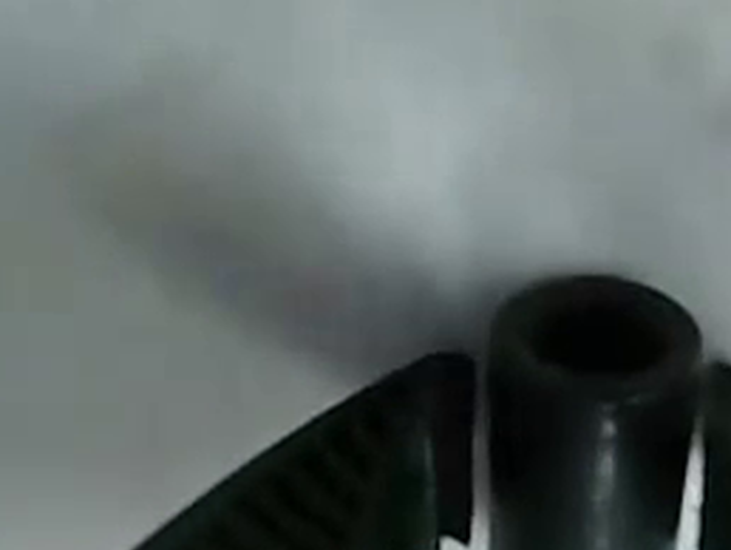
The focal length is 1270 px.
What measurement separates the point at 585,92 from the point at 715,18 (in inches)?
0.47

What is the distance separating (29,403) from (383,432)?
0.036 meters

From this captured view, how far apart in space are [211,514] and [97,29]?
0.131ft

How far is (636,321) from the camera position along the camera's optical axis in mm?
113

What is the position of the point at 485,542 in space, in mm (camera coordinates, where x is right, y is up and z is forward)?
(13, -29, 138)

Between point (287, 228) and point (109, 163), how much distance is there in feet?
0.051

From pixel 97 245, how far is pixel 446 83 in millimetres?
35

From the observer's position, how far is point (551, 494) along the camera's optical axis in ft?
0.382

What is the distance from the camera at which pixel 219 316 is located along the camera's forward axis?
11.9 centimetres

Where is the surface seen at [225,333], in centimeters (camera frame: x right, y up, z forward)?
(-1.3, -0.5, 12.0)

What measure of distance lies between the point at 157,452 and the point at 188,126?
0.122 ft

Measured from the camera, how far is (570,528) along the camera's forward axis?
118 millimetres

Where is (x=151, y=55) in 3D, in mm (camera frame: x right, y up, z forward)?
(-17, 18, 105)

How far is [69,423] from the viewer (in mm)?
129

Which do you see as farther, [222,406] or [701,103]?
[222,406]

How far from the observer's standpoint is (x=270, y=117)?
0.349ft

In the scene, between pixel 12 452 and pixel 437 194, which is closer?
pixel 437 194

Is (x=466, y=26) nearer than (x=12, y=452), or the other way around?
(x=466, y=26)

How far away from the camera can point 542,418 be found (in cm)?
11.2

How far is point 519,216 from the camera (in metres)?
0.109

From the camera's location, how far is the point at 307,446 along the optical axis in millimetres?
115
